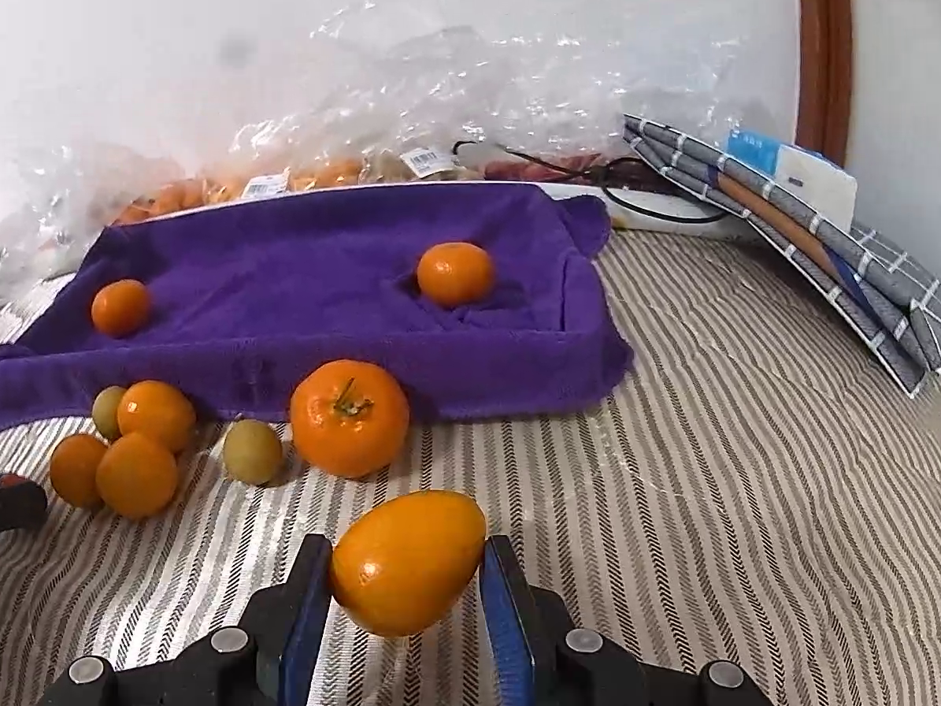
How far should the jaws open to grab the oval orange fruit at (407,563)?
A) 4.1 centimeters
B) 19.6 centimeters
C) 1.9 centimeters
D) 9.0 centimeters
A
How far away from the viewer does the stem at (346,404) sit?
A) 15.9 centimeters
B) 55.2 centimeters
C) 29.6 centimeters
A
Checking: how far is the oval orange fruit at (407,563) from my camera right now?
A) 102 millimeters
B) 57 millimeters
A
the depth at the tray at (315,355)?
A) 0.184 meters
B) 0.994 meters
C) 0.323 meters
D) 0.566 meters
A
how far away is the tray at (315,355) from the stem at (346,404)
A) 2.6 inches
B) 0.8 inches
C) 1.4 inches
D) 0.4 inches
C
